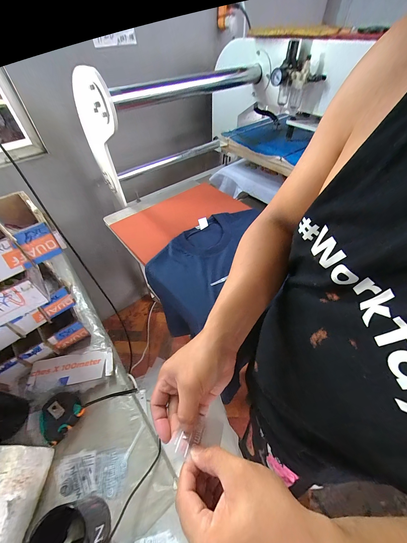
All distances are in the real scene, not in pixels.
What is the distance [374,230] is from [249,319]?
0.17 m

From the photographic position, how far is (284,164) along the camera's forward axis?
721mm

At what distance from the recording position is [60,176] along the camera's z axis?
2.721 ft

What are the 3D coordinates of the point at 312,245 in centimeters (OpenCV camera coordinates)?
(11.9, -2.8, 23.6)

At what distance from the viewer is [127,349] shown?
135.3 centimetres

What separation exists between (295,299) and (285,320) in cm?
4.7

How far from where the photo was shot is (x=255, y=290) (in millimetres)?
305

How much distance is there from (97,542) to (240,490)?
0.32 m

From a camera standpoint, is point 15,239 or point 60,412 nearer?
point 15,239

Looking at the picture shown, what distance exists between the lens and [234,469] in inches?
7.49

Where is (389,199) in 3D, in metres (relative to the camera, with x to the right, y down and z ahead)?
(0.143, -0.055, 0.166)

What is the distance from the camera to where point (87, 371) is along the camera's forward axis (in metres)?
0.51

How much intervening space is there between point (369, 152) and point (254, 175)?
0.82 metres

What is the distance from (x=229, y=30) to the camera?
835mm

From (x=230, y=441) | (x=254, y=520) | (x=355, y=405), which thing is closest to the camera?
(x=254, y=520)

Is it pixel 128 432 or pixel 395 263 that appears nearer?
pixel 395 263

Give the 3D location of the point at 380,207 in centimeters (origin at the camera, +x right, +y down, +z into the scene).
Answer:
(14.0, -5.0, 17.1)

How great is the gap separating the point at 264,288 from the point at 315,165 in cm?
16.4

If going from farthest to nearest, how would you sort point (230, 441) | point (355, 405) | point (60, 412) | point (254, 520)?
point (230, 441) → point (60, 412) → point (355, 405) → point (254, 520)

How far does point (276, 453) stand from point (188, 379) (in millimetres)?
349

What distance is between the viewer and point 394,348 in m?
0.17

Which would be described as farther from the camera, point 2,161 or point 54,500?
point 2,161

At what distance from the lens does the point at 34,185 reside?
2.502 feet
